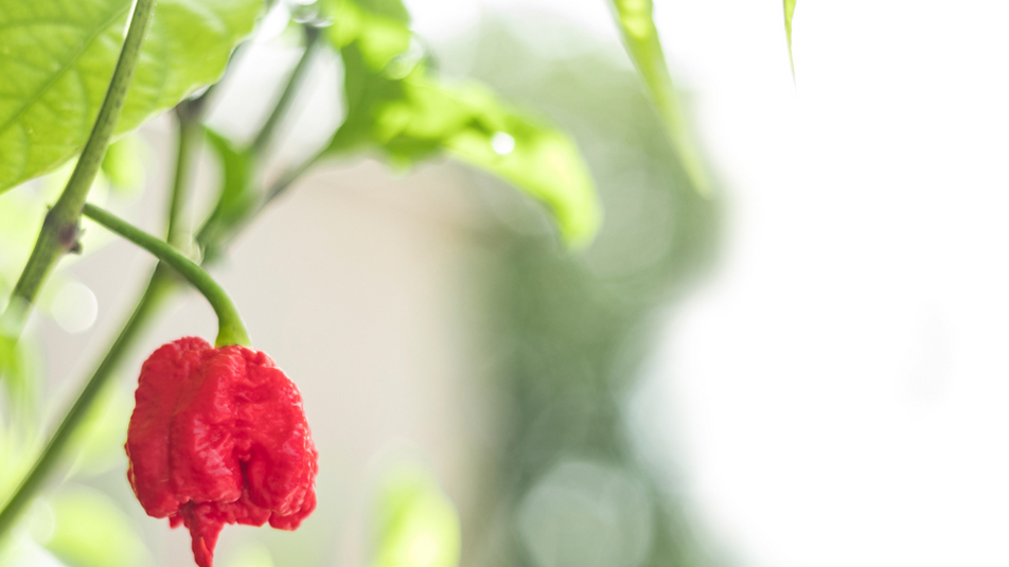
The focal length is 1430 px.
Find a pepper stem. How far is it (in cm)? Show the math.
Pixel: (182, 269)
Opposite edges: (87, 202), (249, 335)
Span in the image = √((249 − 87)² + (335 − 202)²) = 210 px
True span ≈ 3.5 cm
Depth = focal length × true span ÷ span in the image = 1430 × 3.5 ÷ 210 = 23.8 cm
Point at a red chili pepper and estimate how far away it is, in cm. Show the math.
Pixel: (219, 443)
Opposite edges: (172, 341), (258, 523)
Span in the image = √((258 − 172)² + (523 − 341)²) = 201 px
True span ≈ 3.6 cm
Depth = focal length × true span ÷ span in the image = 1430 × 3.6 ÷ 201 = 25.6 cm
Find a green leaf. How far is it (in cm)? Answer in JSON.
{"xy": [30, 65], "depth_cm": 23.4}
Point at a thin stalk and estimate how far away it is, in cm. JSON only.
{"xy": [54, 220], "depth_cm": 23.8}
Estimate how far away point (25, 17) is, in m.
0.238
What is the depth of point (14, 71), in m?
0.233
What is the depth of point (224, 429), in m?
0.252
